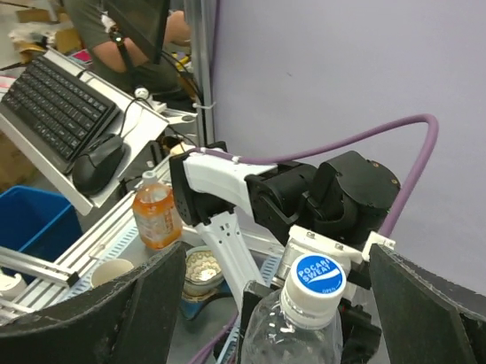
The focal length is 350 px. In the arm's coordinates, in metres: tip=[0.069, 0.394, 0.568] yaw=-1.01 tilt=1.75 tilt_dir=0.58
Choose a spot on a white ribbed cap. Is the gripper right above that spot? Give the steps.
White ribbed cap: at (316, 281)
Going straight down, the gripper lands at: (268, 335)
Gap right in the picture ≈ 0.022 m
Gap up in the picture ≈ 0.009 m
Picture right, in the arm's axes = (cos(yaw), sin(yaw)) = (cos(-1.01), sin(-1.01)) = (0.532, -0.847)
Picture up, in the arm's axes = (-sin(yaw), cos(yaw)) = (0.847, 0.532)
Move = gap right × picture right + gap up × picture up = 0.022 × (0.532, -0.847) + 0.009 × (0.847, 0.532) = (0.019, -0.014) m
New position = tip + move = (0.069, 0.394) + (0.019, -0.014) = (0.088, 0.380) m
Distance to move = √(0.019² + (-0.014)²) = 0.024 m
Lined up (within 0.02 m)? 0.024 ≥ 0.02, so no
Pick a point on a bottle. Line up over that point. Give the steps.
Bottle: at (293, 343)
Going straight down, the gripper lands at: (268, 335)
Gap right in the picture ≈ 0.013 m
Gap up in the picture ≈ -0.005 m
Picture right, in the arm's axes = (cos(yaw), sin(yaw)) = (cos(-1.01), sin(-1.01)) = (0.532, -0.847)
Picture up, in the arm's axes = (-sin(yaw), cos(yaw)) = (0.847, 0.532)
Move = gap right × picture right + gap up × picture up = 0.013 × (0.532, -0.847) + (-0.005) × (0.847, 0.532) = (0.003, -0.014) m
New position = tip + move = (0.069, 0.394) + (0.003, -0.014) = (0.072, 0.380) m
Distance to move = √(0.003² + (-0.014)²) = 0.014 m
Lined up before the move (within 0.02 m)? 0.014 < 0.02, so yes
